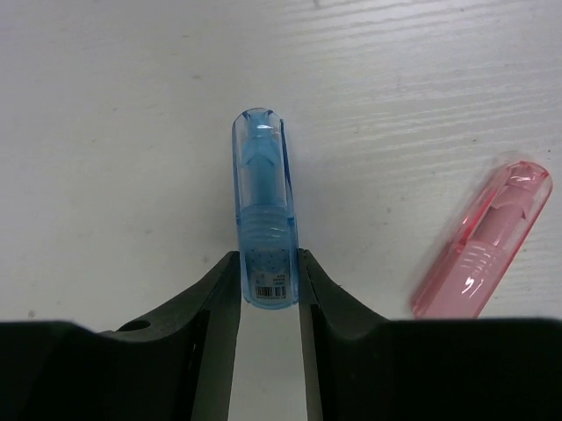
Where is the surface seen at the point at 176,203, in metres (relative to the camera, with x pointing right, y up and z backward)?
(-0.055, 0.005, -0.179)

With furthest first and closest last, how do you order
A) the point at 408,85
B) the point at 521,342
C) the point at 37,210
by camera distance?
the point at 37,210
the point at 408,85
the point at 521,342

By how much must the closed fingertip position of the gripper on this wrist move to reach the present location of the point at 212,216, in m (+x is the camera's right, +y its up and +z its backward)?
(-0.031, 0.018, -0.029)

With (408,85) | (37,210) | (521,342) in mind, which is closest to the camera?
(521,342)

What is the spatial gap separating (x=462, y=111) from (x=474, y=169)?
0.085 feet

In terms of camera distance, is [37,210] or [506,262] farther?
[37,210]

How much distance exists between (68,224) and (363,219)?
0.161 metres

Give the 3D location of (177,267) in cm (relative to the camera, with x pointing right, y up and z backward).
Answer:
(-5.8, -3.0, -19.1)

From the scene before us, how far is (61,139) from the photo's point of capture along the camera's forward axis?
179 millimetres

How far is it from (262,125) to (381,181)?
6.2 centimetres

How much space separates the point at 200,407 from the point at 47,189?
171 millimetres

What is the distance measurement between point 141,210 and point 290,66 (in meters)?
0.105

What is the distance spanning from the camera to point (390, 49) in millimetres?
143

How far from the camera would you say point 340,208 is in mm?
166

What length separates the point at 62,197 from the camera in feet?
0.620

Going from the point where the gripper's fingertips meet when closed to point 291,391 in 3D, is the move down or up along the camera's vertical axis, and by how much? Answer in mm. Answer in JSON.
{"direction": "down", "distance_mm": 87}

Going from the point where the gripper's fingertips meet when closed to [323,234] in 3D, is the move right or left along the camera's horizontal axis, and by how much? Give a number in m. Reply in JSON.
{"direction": "right", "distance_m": 0.025}

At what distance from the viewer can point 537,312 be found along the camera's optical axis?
0.166 m

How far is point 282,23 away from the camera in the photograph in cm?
14.6

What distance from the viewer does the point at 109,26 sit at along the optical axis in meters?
0.158

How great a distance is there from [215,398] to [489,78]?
153mm

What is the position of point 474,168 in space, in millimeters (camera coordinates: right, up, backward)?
(84, 19, -151)

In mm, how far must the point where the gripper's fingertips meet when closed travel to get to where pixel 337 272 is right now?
44

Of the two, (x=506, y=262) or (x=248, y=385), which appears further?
(x=248, y=385)

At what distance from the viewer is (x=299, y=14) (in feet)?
0.472

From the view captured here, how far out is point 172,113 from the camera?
0.543 ft

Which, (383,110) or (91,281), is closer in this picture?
(383,110)
